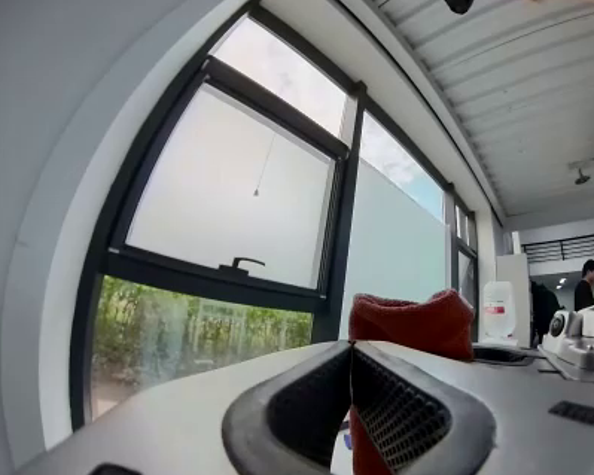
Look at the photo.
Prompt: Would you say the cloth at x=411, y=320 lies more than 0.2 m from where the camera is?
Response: nope

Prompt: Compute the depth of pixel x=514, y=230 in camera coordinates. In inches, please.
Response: Looks like 111.0 in.

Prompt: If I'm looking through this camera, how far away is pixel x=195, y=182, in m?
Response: Its depth is about 0.874 m.

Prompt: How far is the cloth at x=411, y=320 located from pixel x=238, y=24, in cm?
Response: Around 158.4 cm, point to point.

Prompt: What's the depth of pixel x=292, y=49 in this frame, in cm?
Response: It's 125.0 cm away.

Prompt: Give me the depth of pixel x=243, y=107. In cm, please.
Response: It's about 99.7 cm away.

